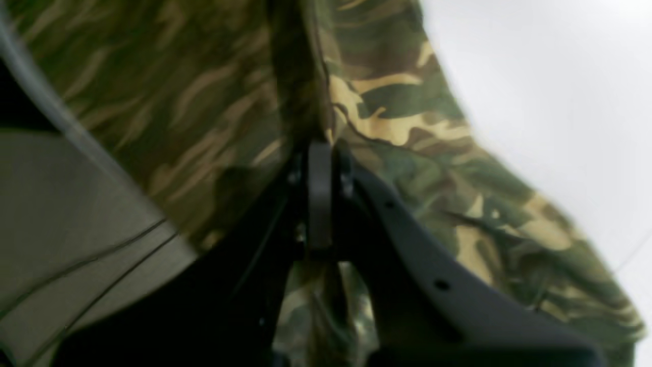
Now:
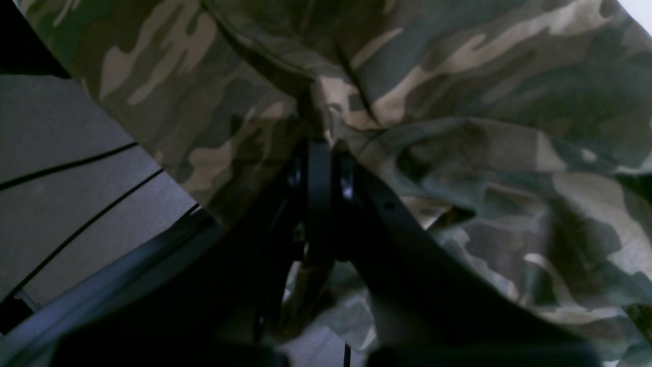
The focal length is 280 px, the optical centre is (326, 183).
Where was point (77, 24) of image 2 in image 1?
[132, 152]
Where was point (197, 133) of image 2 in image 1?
[207, 226]
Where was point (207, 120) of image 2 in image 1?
[215, 218]
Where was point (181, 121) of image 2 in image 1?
[197, 217]
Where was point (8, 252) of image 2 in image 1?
out of view
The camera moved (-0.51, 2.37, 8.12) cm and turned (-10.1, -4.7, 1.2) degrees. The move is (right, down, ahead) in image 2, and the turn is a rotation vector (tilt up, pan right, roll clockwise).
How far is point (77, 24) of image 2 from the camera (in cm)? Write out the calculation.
Same point in image 1: (132, 152)
Lens distortion: small
With the camera's turn undone = (132, 152) rotated by (10.1, 4.7, -1.2) degrees = (157, 107)
Disparity in y = 107 − 24 = 83 px
Pixels from centre = 107 − 183 = -76 px
Depth = (focal length × move down − pixels from centre × move ahead) / disparity = (280 × 2.37 − (-76) × 8.12) / 83 = (663.6 − (-617.12)) / 83 = 1280.72 / 83 = 15.4 cm
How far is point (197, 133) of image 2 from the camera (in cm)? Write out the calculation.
Same point in image 1: (207, 226)
Lens distortion: small
With the camera's turn undone = (207, 226) rotated by (10.1, 4.7, -1.2) degrees = (235, 178)
Disparity in y = 178 − 133 = 45 px
Pixels from centre = 178 − 183 = -5 px
Depth = (focal length × move down − pixels from centre × move ahead) / disparity = (280 × 2.37 − (-5) × 8.12) / 45 = (663.6 − (-40.6)) / 45 = 704.2 / 45 = 15.6 cm
